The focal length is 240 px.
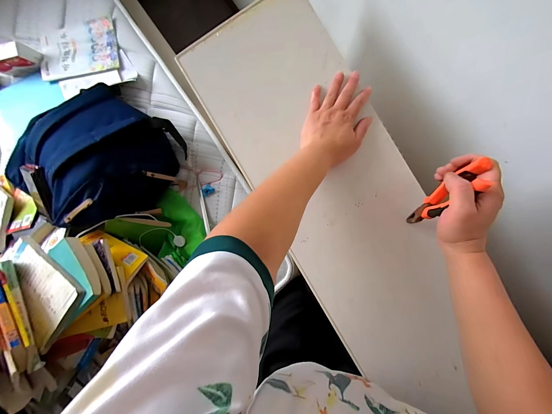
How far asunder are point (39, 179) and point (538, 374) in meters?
1.017

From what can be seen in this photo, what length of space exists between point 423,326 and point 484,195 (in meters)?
0.283

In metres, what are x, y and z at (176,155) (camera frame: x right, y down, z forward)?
(-0.334, -0.172, 0.788)

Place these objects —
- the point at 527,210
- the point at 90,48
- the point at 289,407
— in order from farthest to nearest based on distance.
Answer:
the point at 90,48
the point at 527,210
the point at 289,407

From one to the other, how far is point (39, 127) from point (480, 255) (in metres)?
1.019

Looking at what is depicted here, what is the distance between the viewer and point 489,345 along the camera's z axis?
266 mm

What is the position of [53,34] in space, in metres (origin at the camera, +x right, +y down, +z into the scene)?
(-0.779, -0.606, 0.826)

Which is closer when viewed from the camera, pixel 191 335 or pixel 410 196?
pixel 191 335

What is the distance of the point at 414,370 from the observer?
43.1cm

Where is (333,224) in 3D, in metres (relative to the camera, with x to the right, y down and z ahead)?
(0.105, 0.032, 0.427)

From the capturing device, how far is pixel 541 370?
0.248m

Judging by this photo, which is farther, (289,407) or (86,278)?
(86,278)

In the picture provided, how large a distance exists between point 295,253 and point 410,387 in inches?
12.49

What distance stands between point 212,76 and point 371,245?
0.428 m

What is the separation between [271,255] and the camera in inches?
9.71

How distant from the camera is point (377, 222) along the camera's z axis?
1.391 feet

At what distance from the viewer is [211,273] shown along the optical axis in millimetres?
174

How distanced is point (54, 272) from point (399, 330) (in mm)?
761

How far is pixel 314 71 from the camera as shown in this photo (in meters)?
0.430

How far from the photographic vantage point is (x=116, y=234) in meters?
0.734

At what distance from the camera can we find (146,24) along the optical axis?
944 mm

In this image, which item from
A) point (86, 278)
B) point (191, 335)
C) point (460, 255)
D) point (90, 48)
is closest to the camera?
point (191, 335)

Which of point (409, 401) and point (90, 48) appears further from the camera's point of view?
point (90, 48)
